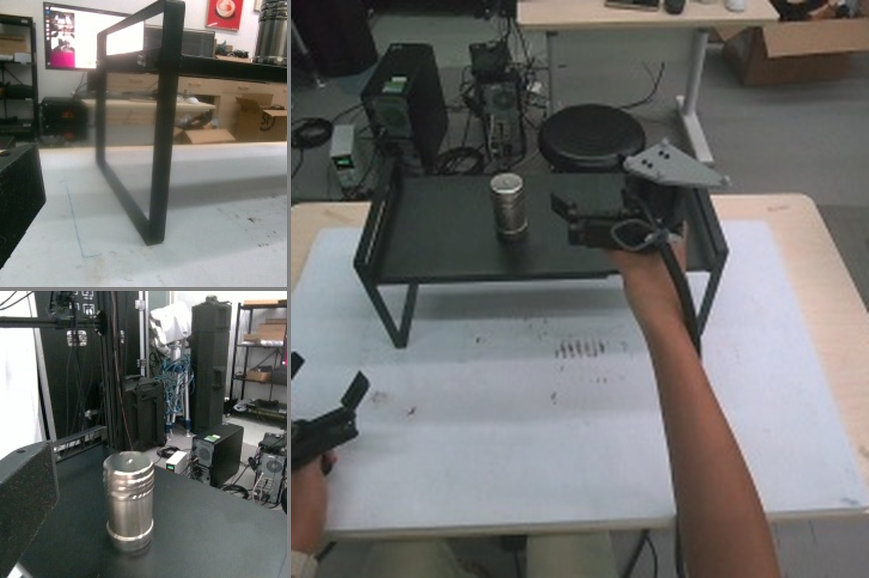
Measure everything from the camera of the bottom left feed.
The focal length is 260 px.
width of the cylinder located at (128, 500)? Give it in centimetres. 3.6 cm
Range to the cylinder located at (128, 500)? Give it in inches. 8.1 in
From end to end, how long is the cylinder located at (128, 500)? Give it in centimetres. 8.9 cm
